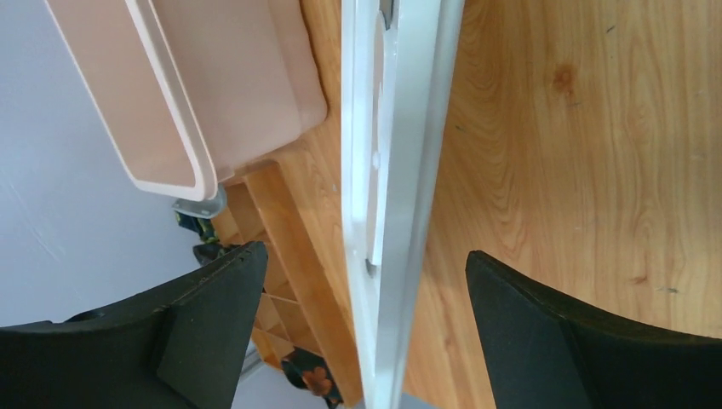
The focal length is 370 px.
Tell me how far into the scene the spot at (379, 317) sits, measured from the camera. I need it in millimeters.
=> 141 millimeters.
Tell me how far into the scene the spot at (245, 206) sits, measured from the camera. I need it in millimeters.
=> 515 millimeters.
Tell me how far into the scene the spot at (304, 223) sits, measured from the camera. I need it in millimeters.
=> 473 millimeters.
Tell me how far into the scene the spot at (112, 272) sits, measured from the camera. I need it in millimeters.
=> 561 millimeters.
